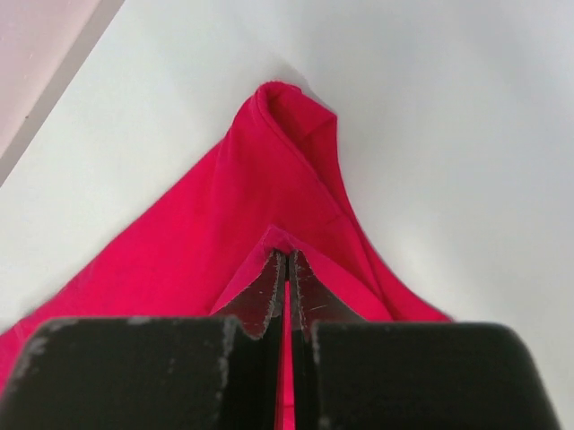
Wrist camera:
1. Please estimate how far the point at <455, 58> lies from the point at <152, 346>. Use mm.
188mm
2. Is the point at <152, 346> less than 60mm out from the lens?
yes
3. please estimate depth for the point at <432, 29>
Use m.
0.17m
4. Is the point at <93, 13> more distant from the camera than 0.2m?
yes
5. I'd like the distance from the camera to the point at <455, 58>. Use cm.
17cm
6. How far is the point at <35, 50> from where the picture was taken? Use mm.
262mm
